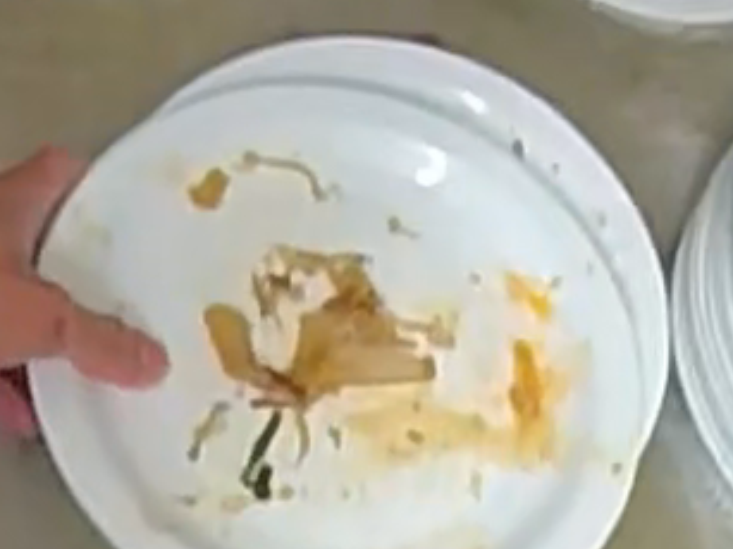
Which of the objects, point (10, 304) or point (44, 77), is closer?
point (10, 304)

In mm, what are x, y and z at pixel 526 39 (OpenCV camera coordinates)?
(71, -104, 726)

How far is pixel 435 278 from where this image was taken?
652 mm

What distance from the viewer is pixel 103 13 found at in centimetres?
68.8

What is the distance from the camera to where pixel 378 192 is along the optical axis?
660 millimetres

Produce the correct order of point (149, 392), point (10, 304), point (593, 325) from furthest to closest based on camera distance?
point (593, 325) → point (149, 392) → point (10, 304)

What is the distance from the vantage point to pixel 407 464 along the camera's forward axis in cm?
61.0

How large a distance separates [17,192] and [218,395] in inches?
4.04

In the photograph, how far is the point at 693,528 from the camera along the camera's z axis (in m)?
0.638

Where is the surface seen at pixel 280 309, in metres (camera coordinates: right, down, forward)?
(-0.033, 0.013, 0.626)

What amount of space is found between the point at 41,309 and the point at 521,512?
190mm

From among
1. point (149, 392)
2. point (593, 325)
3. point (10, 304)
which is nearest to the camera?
point (10, 304)

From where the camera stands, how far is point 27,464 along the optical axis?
24.01 inches

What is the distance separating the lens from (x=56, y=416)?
58.1 centimetres

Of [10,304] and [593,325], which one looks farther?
[593,325]

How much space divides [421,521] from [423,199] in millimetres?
137

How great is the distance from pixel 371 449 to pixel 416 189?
11.5 centimetres

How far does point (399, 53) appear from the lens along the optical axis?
696mm

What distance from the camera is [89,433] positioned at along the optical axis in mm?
581

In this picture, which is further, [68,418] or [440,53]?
[440,53]

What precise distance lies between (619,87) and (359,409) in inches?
8.06

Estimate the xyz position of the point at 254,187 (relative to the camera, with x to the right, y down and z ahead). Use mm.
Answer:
(-44, -34, 648)

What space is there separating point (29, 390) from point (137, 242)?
0.241ft
